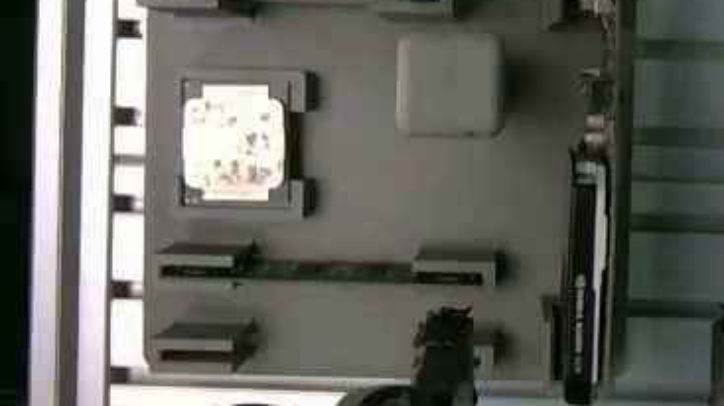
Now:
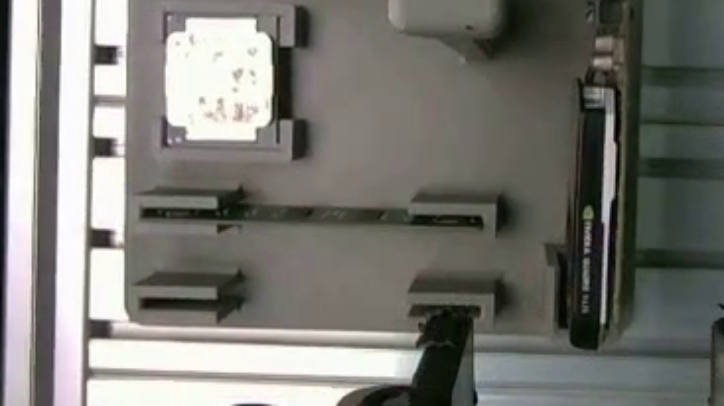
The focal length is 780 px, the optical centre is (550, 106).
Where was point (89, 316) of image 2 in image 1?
[110, 363]
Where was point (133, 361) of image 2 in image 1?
[152, 405]
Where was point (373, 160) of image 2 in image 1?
[379, 217]
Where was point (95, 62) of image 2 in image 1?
[115, 122]
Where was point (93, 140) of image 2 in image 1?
[113, 197]
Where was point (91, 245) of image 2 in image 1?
[112, 296]
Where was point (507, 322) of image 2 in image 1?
[506, 370]
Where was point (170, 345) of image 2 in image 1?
[187, 391]
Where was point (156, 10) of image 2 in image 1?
[174, 77]
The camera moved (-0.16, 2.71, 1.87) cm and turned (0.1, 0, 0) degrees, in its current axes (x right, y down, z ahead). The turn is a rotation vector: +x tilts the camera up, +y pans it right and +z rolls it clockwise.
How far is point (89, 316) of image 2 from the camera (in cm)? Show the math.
In image 1: (110, 363)
Lens distortion: small
Corrected for the turn = (110, 363) rotated by (-0.1, 0, 0) degrees = (110, 365)
Disparity in y = 365 - 316 = 49 px
Pixels from centre = 365 - 106 = 259 px
Depth = (focal length * move down - pixels from centre * move ahead) / disparity = (780 * 2.71 - 259 * 1.87) / 49 = (2113.8 - 484.33) / 49 = 1629.47 / 49 = 33.3 cm
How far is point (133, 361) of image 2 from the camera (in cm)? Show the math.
In image 1: (152, 405)
Lens distortion: small
Corrected for the turn = (152, 405) rotated by (-0.1, 0, 0) degrees = (152, 407)
Disparity in y = 407 - 361 = 46 px
Pixels from centre = 407 - 106 = 301 px
Depth = (focal length * move down - pixels from centre * move ahead) / disparity = (780 * 2.71 - 301 * 1.87) / 46 = (2113.8 - 562.87) / 46 = 1550.93 / 46 = 33.7 cm
